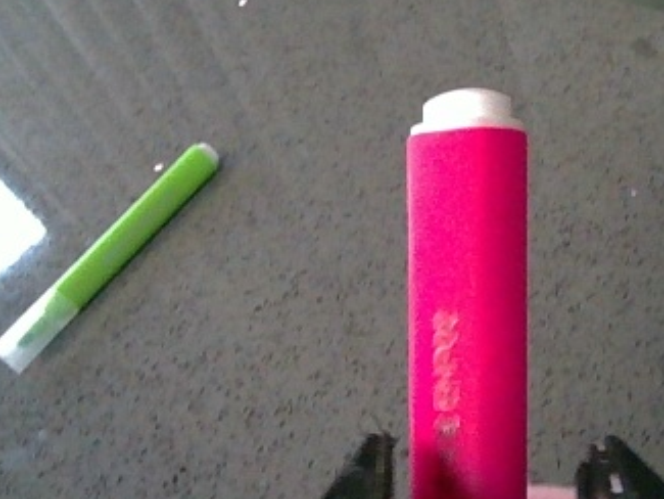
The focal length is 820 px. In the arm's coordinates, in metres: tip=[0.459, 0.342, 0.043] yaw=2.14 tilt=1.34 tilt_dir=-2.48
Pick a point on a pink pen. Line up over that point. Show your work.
Pink pen: at (468, 152)
Going straight down, the gripper lands at: (471, 458)
Gap right in the image ≈ 0.009 m
Gap up in the image ≈ 0.023 m
Image right, in the arm's axes = (cos(yaw), sin(yaw)) = (cos(2.14), sin(2.14)) = (-0.539, 0.842)
Image up, in the arm's axes = (-sin(yaw), cos(yaw)) = (-0.842, -0.539)
Move = gap right × image right + gap up × image up = 0.009 × (-0.539, 0.842) + 0.023 × (-0.842, -0.539) = (-0.024, -0.005) m
New position = tip + move = (0.459, 0.342) + (-0.024, -0.005) = (0.435, 0.337) m
Length of the move = √((-0.024)² + (-0.005)²) = 0.025 m
Already lined up (within 0.02 m)? 0.025 ≥ 0.02, so no
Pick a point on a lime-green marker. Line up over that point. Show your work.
Lime-green marker: at (191, 172)
Going straight down, the gripper lands at: (471, 458)
Gap right in the image ≈ -0.150 m
Gap up in the image ≈ 0.243 m
Image right, in the arm's axes = (cos(yaw), sin(yaw)) = (cos(2.14), sin(2.14)) = (-0.539, 0.842)
Image up, in the arm's axes = (-sin(yaw), cos(yaw)) = (-0.842, -0.539)
Move = gap right × image right + gap up × image up = -0.150 × (-0.539, 0.842) + 0.243 × (-0.842, -0.539) = (-0.124, -0.257) m
New position = tip + move = (0.459, 0.342) + (-0.124, -0.257) = (0.335, 0.085) m
Length of the move = √((-0.124)² + (-0.257)²) = 0.285 m
Already lined up (within 0.02 m)? 0.285 ≥ 0.02, so no
